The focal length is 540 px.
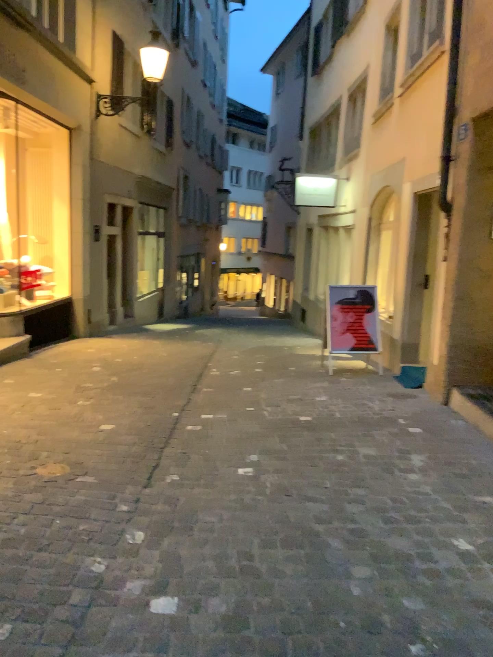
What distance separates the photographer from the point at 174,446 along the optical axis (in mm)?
3820

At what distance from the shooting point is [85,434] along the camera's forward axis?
3.94m

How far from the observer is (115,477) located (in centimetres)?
321

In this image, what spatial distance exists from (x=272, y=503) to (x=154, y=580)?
0.92 m

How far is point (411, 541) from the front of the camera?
102 inches

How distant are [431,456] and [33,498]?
254 centimetres

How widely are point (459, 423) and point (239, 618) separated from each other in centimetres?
301

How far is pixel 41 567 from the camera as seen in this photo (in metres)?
2.28

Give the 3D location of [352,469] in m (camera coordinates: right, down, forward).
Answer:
(0.68, 0.95, 3.48)

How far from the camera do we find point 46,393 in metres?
4.93

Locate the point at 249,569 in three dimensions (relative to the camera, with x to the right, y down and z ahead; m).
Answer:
(0.02, 1.06, 2.32)

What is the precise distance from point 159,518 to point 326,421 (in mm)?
2097

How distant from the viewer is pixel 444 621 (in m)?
2.03

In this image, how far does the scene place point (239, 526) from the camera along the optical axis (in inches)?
106

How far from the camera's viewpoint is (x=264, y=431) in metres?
4.25

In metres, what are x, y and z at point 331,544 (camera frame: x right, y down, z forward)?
(0.40, 1.05, 2.56)
